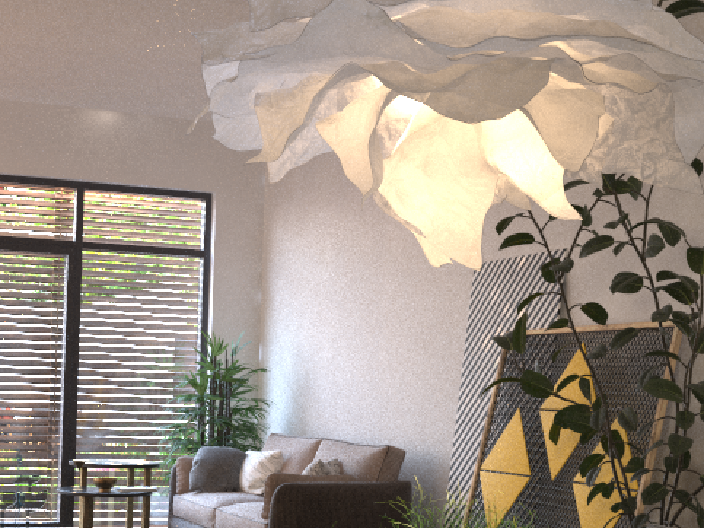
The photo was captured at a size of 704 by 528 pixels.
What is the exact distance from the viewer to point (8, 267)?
10434mm

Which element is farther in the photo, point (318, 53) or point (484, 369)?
point (484, 369)

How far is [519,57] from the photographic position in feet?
6.92

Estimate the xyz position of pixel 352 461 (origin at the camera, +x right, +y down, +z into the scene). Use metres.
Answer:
(0.00, 1.25, 8.09)

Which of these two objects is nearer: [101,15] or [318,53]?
[318,53]

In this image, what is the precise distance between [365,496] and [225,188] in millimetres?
4106

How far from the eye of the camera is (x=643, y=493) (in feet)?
16.8

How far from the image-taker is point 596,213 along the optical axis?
6.64m

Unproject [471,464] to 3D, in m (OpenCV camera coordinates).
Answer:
(0.68, 1.14, 7.34)

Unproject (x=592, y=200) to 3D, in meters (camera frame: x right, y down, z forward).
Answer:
(1.21, -0.31, 6.69)

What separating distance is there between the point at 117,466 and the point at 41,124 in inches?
113

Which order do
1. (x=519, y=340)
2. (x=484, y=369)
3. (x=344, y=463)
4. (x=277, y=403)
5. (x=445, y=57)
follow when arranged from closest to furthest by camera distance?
(x=445, y=57), (x=519, y=340), (x=484, y=369), (x=344, y=463), (x=277, y=403)

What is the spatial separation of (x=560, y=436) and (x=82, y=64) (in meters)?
4.41

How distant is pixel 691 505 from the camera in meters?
5.26

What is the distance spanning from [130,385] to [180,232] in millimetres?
1380

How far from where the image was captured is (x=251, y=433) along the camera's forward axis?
36.0 ft

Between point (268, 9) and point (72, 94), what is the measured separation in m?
8.00

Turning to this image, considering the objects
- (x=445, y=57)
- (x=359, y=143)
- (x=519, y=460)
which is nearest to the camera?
(x=445, y=57)

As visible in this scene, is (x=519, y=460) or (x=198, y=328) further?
(x=198, y=328)

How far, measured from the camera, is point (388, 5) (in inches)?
80.1

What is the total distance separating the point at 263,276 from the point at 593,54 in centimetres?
879

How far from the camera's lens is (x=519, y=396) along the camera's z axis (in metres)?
6.91

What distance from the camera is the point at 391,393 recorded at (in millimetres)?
8648
